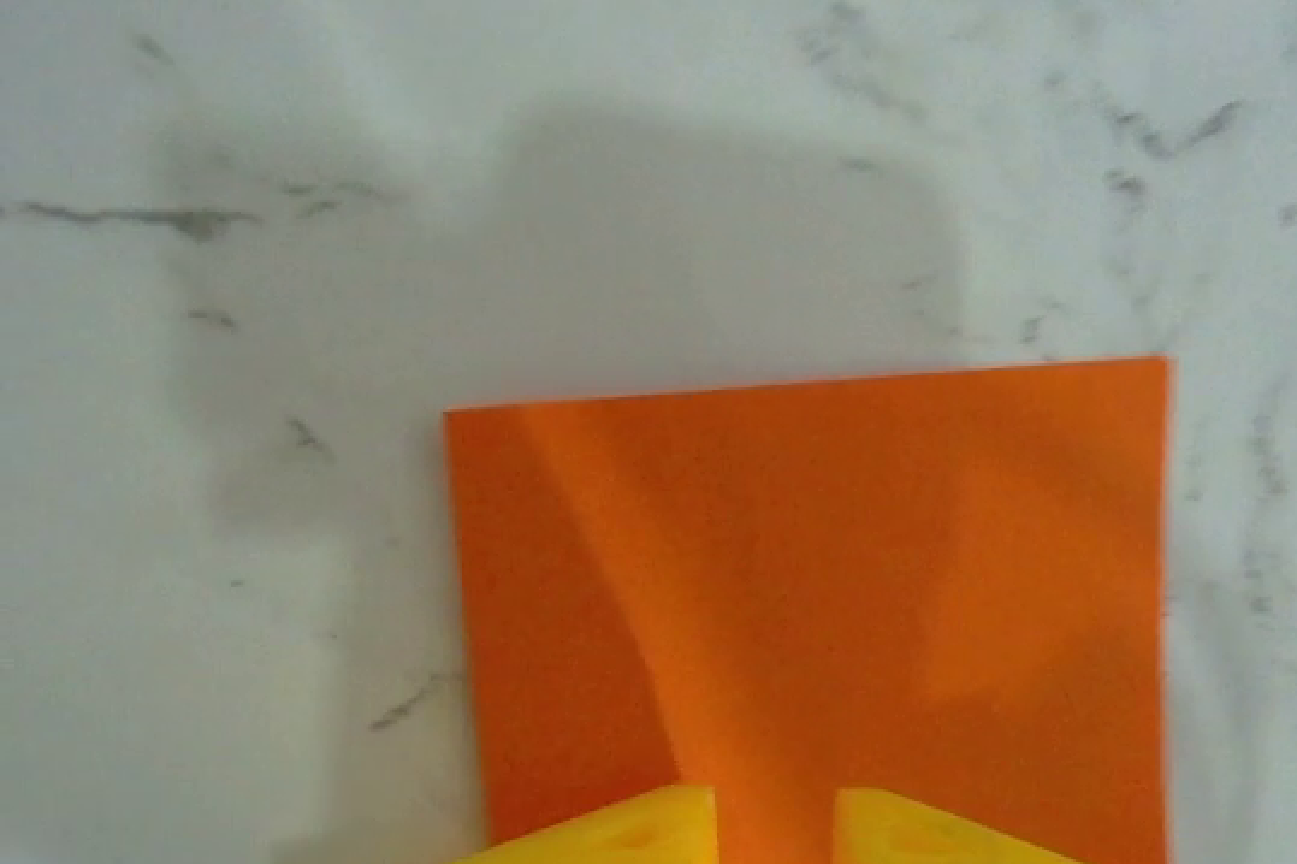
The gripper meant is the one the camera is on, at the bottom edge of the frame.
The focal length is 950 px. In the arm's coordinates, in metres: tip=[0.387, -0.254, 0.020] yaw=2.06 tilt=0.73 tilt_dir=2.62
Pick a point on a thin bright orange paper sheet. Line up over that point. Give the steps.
Thin bright orange paper sheet: at (783, 595)
Spot straight below the gripper: (757, 825)
Gap right in the picture ≈ 0.003 m
Gap up in the picture ≈ 0.025 m
Picture right, in the arm's axes = (cos(yaw), sin(yaw)) = (cos(2.06), sin(2.06)) = (-0.470, 0.883)
Picture up, in the arm's axes = (-sin(yaw), cos(yaw)) = (-0.883, -0.470)
Move = gap right × picture right + gap up × picture up = 0.003 × (-0.470, 0.883) + 0.025 × (-0.883, -0.470) = (-0.023, -0.009) m
Target = tip + move = (0.387, -0.254) + (-0.023, -0.009) = (0.364, -0.263) m
Distance to move = √((-0.023)² + (-0.009)²) = 0.025 m
Already lined up (within 0.02 m)? 0.025 ≥ 0.02, so no
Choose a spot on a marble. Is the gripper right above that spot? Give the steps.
Marble: at (318, 210)
Spot straight below the gripper: (757, 825)
Gap right in the picture ≈ -0.038 m
Gap up in the picture ≈ 0.056 m
Picture right, in the arm's axes = (cos(yaw), sin(yaw)) = (cos(2.06), sin(2.06)) = (-0.470, 0.883)
Picture up, in the arm's axes = (-sin(yaw), cos(yaw)) = (-0.883, -0.470)
Move = gap right × picture right + gap up × picture up = -0.038 × (-0.470, 0.883) + 0.056 × (-0.883, -0.470) = (-0.032, -0.060) m
Target = tip + move = (0.387, -0.254) + (-0.032, -0.060) = (0.355, -0.314) m
Distance to move = √((-0.032)² + (-0.060)²) = 0.068 m
Lined up (within 0.02 m)? 0.068 ≥ 0.02, so no
